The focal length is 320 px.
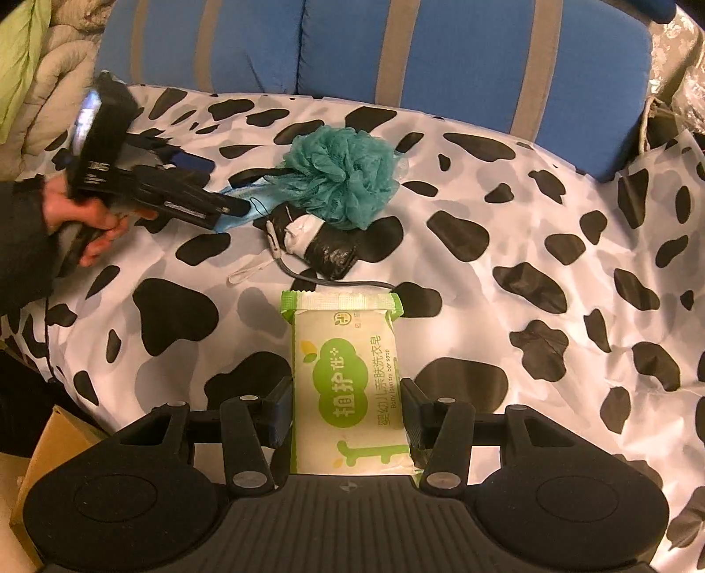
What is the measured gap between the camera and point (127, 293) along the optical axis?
0.944ft

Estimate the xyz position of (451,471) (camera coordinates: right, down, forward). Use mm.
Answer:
(21, 34, 60)

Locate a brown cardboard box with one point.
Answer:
[49,450]

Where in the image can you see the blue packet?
(270, 195)

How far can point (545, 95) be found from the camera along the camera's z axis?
1.131 ft

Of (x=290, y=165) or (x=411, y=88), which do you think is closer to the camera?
(x=290, y=165)

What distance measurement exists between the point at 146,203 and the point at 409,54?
432 mm

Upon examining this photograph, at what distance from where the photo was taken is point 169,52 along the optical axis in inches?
18.44

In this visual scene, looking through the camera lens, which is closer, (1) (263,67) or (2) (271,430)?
(2) (271,430)

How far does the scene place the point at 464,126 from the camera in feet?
1.421

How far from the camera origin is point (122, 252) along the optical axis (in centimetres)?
31.1

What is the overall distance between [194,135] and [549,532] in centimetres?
59.1

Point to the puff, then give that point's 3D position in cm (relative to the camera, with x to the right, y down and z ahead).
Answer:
(342,172), at (-0.5, -11.9, 27.9)

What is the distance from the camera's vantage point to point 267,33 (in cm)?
44.0

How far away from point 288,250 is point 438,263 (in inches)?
5.47

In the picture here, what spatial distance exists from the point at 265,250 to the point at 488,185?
277 millimetres

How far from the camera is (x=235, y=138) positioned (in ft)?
1.446

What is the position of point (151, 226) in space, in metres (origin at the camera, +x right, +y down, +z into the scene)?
(-0.238, -0.096, 0.342)

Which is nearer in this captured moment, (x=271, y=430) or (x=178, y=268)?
(x=271, y=430)

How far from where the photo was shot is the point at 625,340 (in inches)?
10.20
